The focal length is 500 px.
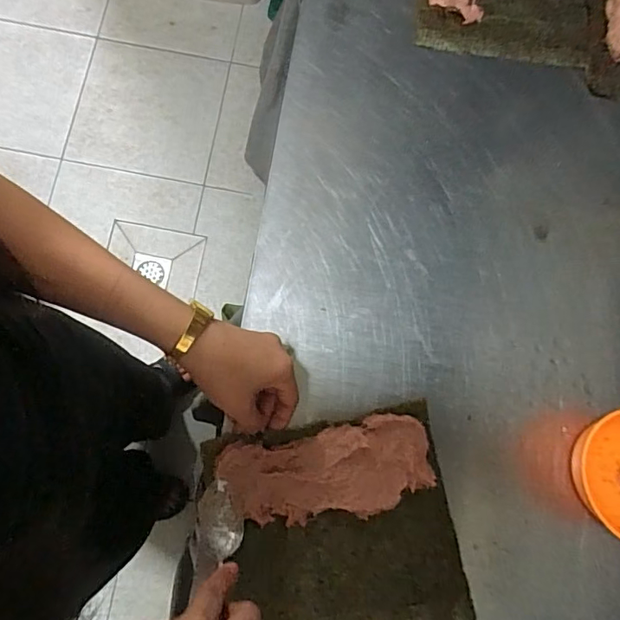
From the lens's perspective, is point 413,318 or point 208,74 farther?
point 208,74

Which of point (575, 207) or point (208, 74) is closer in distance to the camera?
point (575, 207)

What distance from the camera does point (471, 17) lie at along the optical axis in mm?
533

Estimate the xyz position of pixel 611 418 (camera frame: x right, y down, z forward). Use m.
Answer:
(0.254, 0.091, 0.463)

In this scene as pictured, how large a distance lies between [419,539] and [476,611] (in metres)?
0.07

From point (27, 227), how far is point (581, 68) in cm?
56.3

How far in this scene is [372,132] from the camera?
50.3 cm

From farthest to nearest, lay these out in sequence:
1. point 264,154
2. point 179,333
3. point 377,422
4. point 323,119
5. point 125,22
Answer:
point 125,22, point 264,154, point 323,119, point 377,422, point 179,333

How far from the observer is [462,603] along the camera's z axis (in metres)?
0.44

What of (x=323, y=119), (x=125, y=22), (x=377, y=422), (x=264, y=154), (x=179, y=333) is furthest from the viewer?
(x=125, y=22)

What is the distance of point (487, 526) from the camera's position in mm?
459

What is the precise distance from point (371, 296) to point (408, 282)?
0.04 m

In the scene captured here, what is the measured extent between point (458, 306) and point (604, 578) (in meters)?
0.25

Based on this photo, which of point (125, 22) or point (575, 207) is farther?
point (125, 22)

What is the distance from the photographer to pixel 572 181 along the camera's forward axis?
0.52 metres

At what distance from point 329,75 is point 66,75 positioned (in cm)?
115.8

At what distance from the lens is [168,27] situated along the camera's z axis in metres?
1.35

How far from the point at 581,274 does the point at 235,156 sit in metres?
1.02

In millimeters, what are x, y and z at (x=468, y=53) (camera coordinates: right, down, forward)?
(166, -272, 532)

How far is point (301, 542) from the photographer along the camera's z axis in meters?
0.42

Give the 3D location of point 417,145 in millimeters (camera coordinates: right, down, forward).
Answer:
(107, -166, 508)

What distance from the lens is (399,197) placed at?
0.50m

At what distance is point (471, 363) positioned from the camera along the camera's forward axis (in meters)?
0.48
